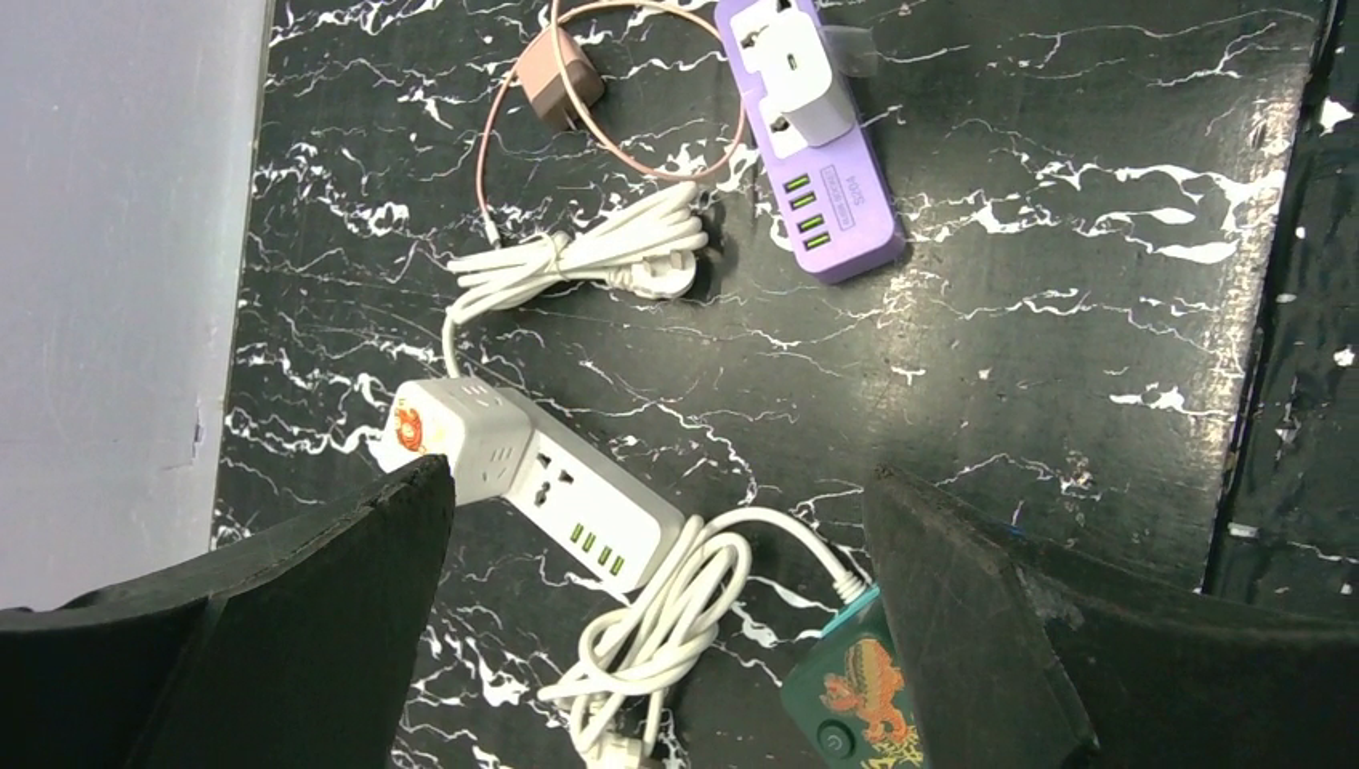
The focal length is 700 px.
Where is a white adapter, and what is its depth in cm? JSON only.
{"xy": [521, 460], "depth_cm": 41.4}
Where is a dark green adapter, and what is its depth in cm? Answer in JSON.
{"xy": [846, 692], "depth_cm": 26.4}
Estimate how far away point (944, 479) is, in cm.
33.5
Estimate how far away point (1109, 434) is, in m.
0.303
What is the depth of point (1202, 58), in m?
0.289
